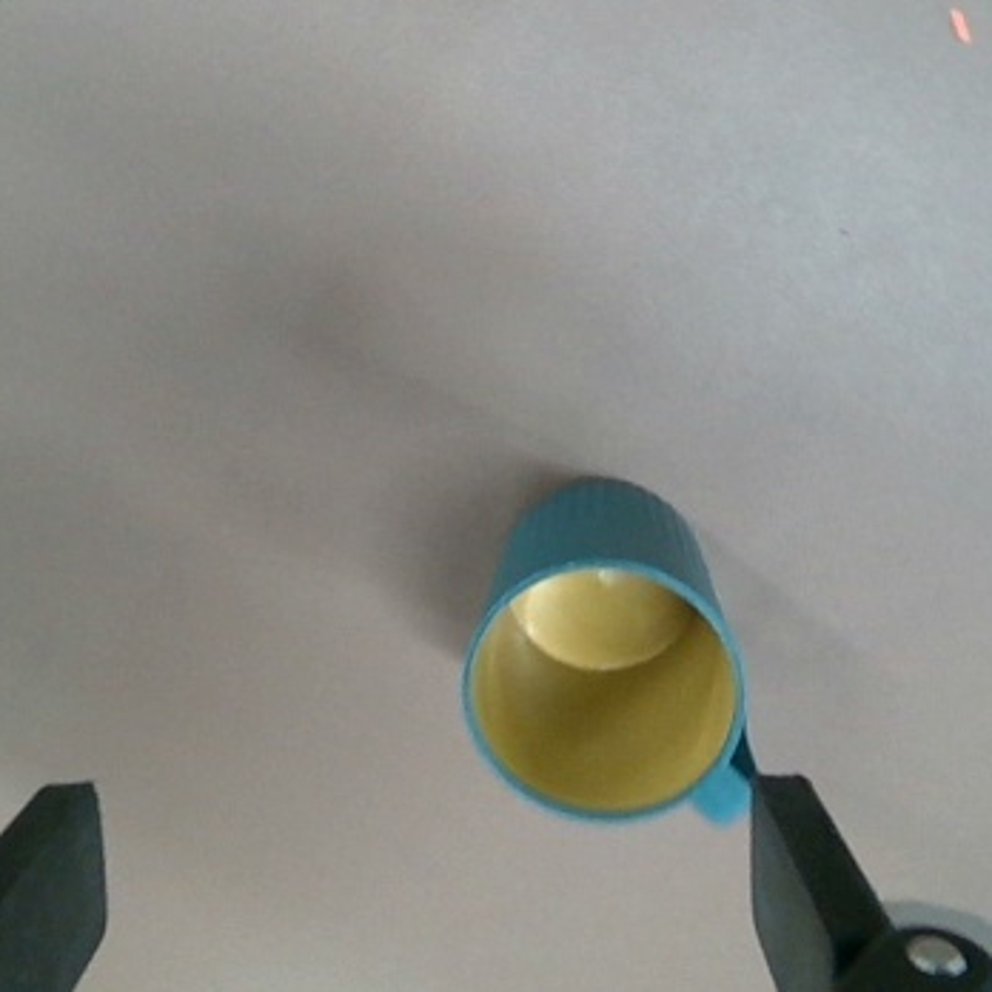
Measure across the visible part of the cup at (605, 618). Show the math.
True size: about 11.1 cm
Opposite edges: (605, 480), (605, 819)
Size in pixels = 819 - 480 = 339 px
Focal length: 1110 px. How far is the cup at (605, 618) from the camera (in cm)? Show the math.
Distance from the camera = focal length * true size / size in pixels = 1110 * 11.1 / 339 = 36.3 cm
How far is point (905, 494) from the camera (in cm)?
38.7
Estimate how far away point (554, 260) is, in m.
0.38
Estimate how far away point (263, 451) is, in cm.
40.9
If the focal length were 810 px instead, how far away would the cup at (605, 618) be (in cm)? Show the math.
Distance from the camera = focal length * true size / size in pixels = 810 * 11.1 / 339 = 26.5 cm
